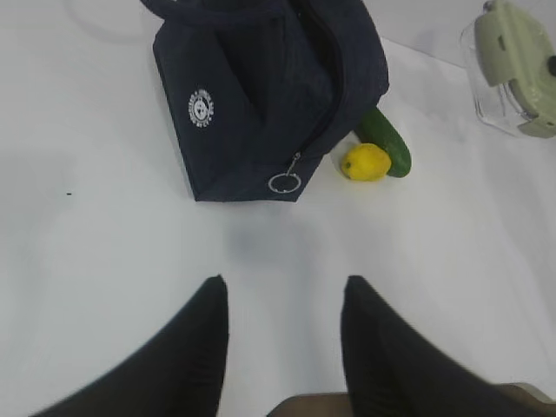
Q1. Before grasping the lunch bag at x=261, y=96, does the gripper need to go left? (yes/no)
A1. Yes.

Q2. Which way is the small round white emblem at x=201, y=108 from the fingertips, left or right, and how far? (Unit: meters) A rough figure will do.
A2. Left 0.08m.

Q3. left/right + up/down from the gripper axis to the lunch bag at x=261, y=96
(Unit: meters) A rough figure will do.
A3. Left 0.02m, then up 0.03m.

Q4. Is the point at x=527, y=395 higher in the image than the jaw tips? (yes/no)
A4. No.

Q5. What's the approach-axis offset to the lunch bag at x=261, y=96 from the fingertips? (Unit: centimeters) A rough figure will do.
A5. 24cm.

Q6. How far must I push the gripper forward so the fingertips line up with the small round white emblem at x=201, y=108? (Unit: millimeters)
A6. 300mm.

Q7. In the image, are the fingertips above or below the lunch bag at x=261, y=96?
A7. Below.

